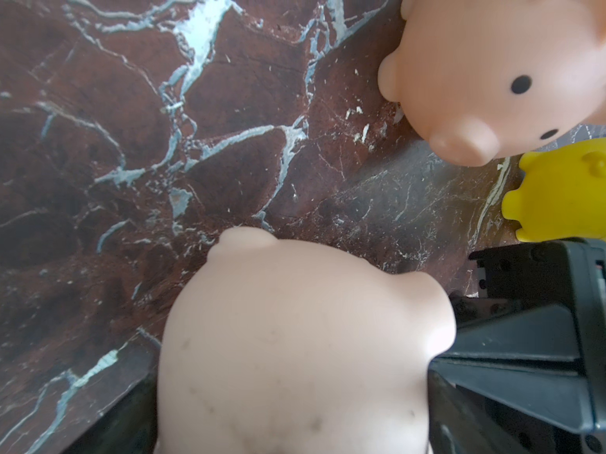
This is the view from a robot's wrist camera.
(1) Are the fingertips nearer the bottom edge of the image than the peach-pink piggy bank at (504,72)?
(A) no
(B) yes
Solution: (B)
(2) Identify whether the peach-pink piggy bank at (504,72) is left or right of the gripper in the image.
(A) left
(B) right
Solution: (B)
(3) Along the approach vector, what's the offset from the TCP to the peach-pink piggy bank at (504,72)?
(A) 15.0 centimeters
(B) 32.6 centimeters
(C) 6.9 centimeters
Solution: (C)
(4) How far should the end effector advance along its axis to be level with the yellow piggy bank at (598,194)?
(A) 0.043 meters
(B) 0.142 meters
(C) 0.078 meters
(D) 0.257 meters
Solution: (B)
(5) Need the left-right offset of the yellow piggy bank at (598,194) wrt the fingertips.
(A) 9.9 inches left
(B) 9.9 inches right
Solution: (B)
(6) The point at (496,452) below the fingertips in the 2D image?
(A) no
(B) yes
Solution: (B)
